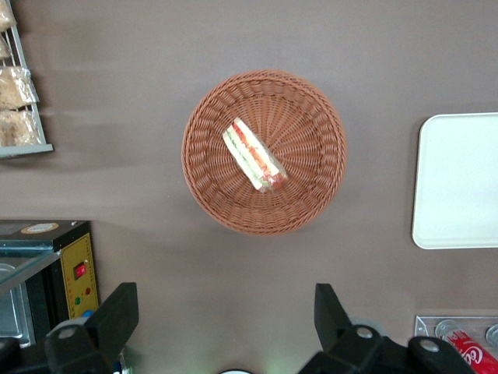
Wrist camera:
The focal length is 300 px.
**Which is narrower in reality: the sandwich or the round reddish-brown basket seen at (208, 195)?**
the sandwich

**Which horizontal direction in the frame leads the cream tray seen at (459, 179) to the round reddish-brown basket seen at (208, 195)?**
left

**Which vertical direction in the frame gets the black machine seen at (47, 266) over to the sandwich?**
up

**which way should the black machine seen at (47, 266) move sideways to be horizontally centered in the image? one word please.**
right

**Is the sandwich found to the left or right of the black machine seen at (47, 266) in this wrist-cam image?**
right

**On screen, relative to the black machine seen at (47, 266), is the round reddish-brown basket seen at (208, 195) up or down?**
up

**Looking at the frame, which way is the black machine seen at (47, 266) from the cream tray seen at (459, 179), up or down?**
down

